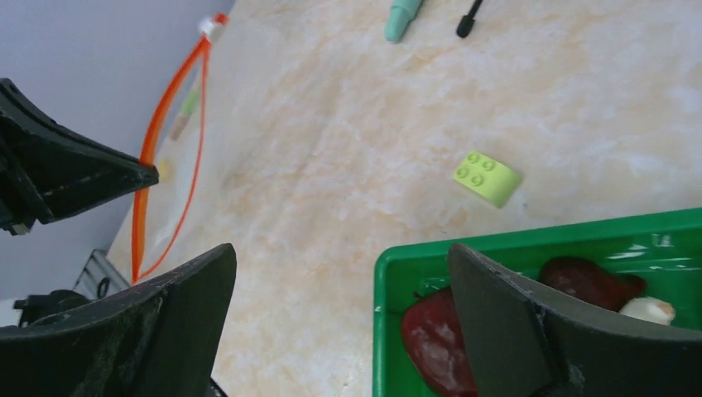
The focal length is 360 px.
What's the 3D distance the surface at (675, 132) to the surface at (488, 301)? Use cm. A rough figure will do.
=> 26 cm
How far apart are the surface at (470, 91) and the surface at (282, 50) in real space, point to point? Use cm. A rough figure will do.
=> 37 cm
For this photo, is the surface at (291, 338) or the surface at (502, 337) closer to the camera?
=> the surface at (502, 337)
